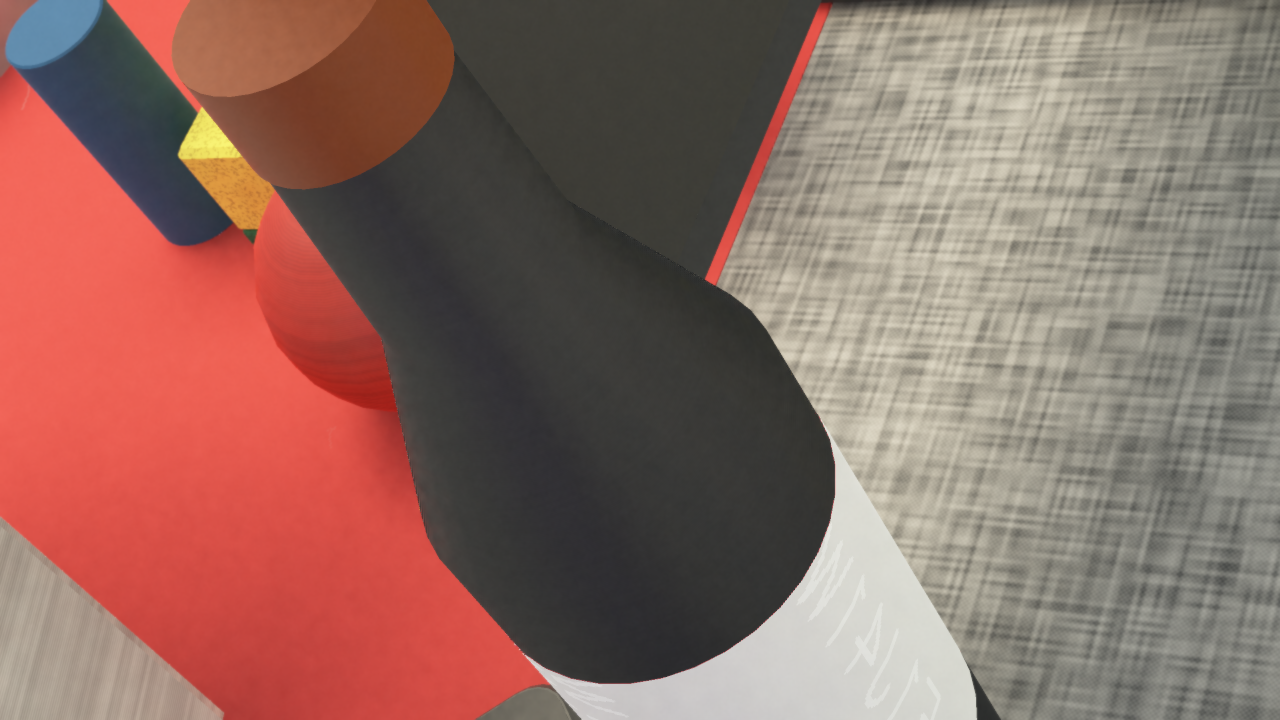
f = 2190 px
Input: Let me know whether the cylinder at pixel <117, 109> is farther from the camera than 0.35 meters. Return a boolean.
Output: true
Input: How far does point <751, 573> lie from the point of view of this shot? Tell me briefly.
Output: Point <751, 573> is at a depth of 0.318 meters.
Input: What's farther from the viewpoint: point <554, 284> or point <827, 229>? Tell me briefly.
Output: Seen from the camera, of point <554, 284> and point <827, 229> the further one is point <827, 229>.
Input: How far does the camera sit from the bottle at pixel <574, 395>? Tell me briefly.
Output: The range from the camera to the bottle at pixel <574, 395> is 0.296 meters.
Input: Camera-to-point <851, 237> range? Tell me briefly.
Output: The z-distance from the camera to point <851, 237> is 0.525 meters.
